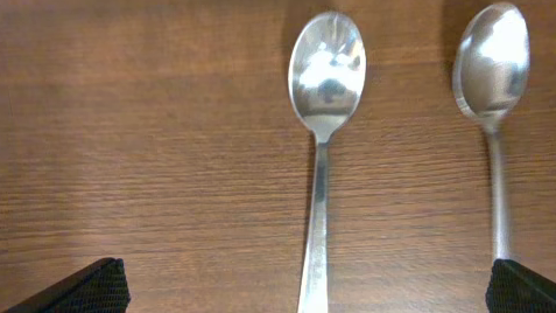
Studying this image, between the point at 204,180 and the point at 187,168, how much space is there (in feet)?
0.040

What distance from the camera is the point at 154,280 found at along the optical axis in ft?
0.759

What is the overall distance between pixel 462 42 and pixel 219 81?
13.8 centimetres

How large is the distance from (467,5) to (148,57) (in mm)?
190

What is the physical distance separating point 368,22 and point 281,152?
0.300 feet

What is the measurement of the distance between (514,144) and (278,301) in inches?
6.67

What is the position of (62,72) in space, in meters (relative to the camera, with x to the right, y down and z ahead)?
(-0.125, -0.049, 0.226)

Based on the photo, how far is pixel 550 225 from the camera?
0.716 feet

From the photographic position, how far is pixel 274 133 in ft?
0.728

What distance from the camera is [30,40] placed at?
22.6cm

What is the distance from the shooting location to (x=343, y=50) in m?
0.195

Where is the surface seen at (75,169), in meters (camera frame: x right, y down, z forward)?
(-0.118, 0.008, 0.229)

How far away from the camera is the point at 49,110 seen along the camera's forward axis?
22.8 centimetres

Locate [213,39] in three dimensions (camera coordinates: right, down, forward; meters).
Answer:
(-0.037, -0.068, 0.220)

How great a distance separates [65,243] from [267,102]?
0.145 m

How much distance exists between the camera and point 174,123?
0.224m

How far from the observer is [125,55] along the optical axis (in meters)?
0.223

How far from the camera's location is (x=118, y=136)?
0.226 meters
